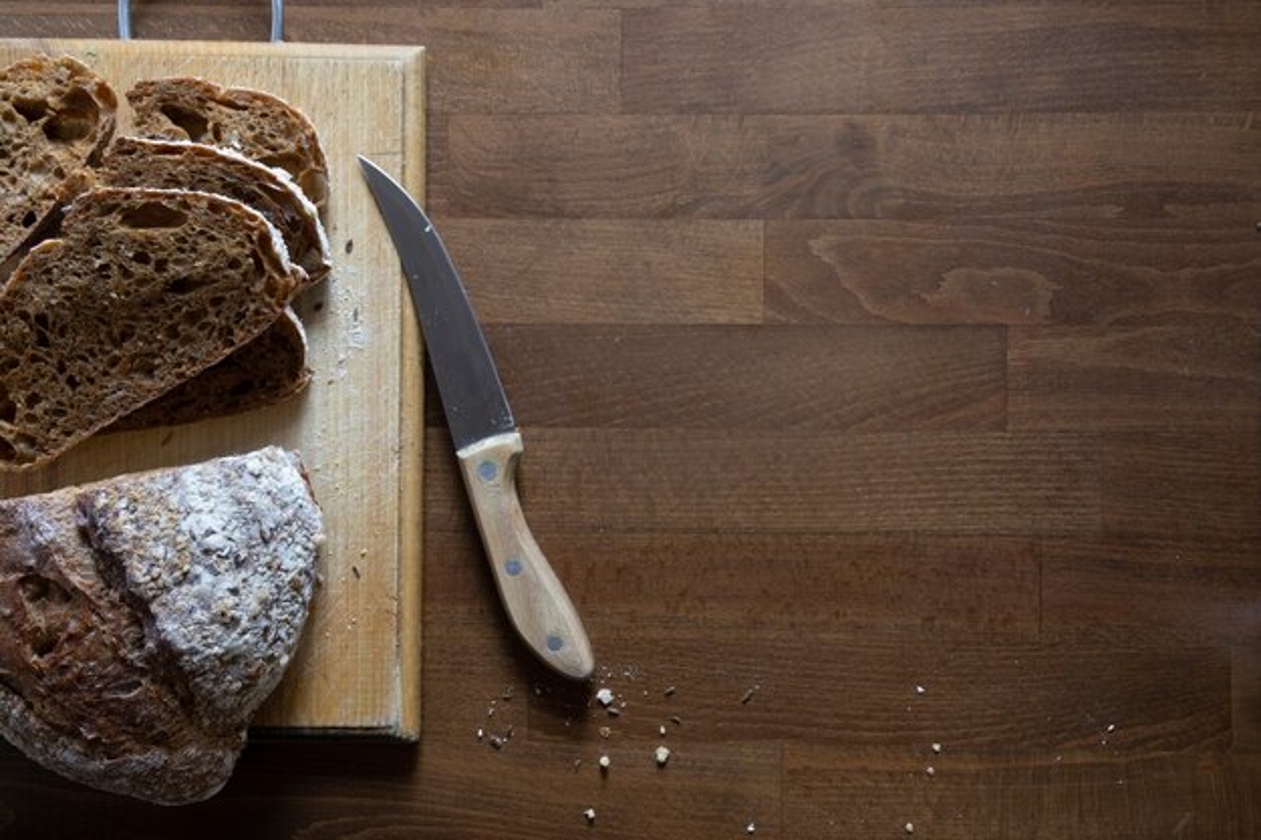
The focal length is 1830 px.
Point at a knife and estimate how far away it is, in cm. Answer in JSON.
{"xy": [480, 436], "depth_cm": 77.1}
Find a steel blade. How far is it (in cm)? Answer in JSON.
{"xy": [444, 317], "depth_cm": 77.0}
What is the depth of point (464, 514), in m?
0.78
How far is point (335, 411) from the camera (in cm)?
76.7
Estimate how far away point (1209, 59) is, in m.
0.79
